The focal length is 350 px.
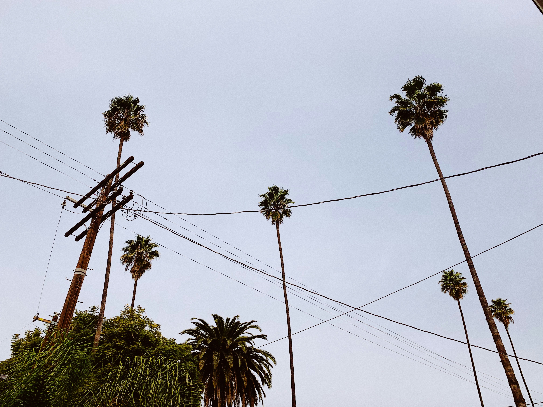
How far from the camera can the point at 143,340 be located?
83.8 feet

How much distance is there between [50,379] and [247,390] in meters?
28.2

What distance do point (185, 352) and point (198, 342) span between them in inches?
151

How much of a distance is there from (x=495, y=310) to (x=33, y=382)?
189 feet

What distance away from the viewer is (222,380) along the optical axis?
1174 inches

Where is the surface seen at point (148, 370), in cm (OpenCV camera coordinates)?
(-276, 374, 788)

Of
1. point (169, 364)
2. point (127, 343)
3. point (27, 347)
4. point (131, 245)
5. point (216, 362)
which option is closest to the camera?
point (27, 347)

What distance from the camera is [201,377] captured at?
94.7 ft

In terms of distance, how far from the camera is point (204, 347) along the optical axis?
30.9m

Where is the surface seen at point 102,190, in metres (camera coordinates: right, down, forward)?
(-5.99, -0.45, 12.48)

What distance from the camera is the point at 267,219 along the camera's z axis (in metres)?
40.4

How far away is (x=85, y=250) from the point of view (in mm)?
10977

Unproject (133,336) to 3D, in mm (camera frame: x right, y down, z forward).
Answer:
(-9806, 9508, 25141)

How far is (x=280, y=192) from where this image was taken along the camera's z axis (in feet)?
134

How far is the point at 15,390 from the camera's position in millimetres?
5480

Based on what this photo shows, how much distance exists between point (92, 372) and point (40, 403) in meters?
1.30

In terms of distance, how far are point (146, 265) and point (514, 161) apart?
38.6m

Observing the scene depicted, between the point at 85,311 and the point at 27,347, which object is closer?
the point at 27,347

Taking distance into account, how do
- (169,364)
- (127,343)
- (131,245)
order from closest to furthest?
1. (169,364)
2. (127,343)
3. (131,245)

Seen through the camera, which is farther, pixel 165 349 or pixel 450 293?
pixel 450 293

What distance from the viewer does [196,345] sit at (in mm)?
30359

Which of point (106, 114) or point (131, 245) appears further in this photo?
point (131, 245)

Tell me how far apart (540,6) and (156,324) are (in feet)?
92.2
